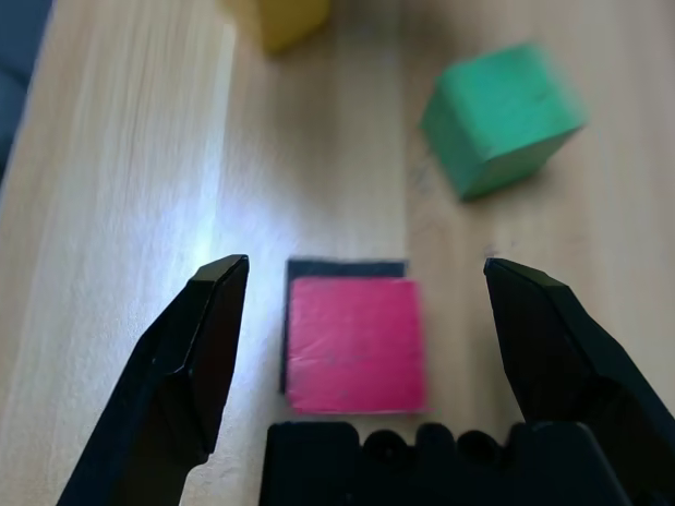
Query: Find the real distance, not the image one, between pixel (x=495, y=272) and pixel (x=195, y=282). Answer in inches. Return JSON.
Result: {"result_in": 3.4}
Query: Distance of pixel (x=495, y=272) from the lens, in inches? Return JSON.
Result: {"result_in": 5.1}
Query: How far does pixel (x=60, y=104) lie from the point of view of this shot, in inches? Return JSON.
Result: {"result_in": 7.6}
Query: How far from the camera would you say pixel (x=195, y=282) is, in inches? Return JSON.
Result: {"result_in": 4.0}
Query: what is distance of pixel (x=189, y=434) to the camera
Answer in inches. Return JSON.
Result: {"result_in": 3.4}
